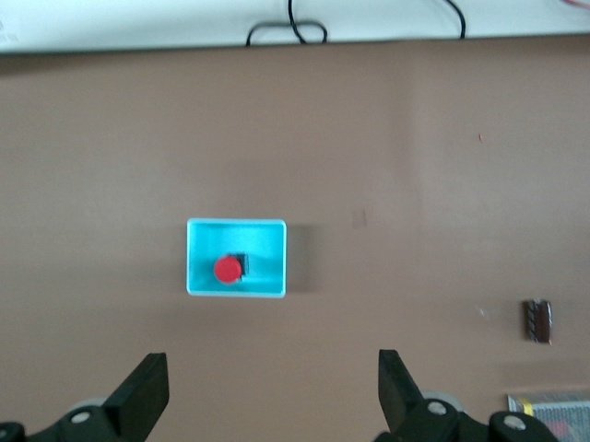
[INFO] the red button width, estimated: 4 cm
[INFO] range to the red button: 50 cm
